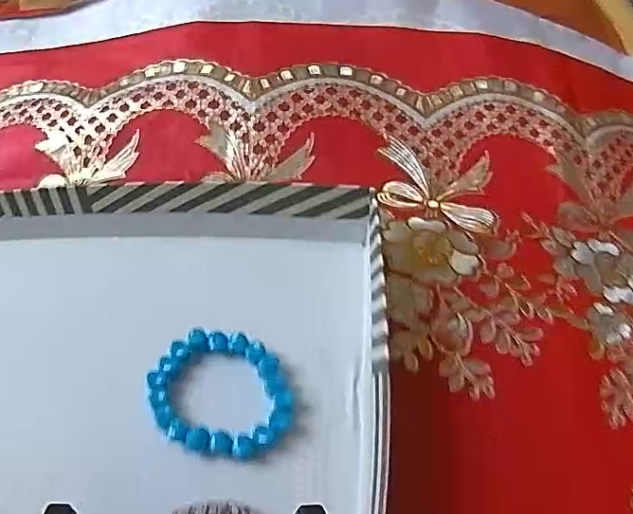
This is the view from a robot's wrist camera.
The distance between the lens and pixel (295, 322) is 26.7 cm.
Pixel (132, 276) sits 28.7 cm from the camera.
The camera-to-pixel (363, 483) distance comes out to 21.0 cm.
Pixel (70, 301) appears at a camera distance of 27.5 cm.
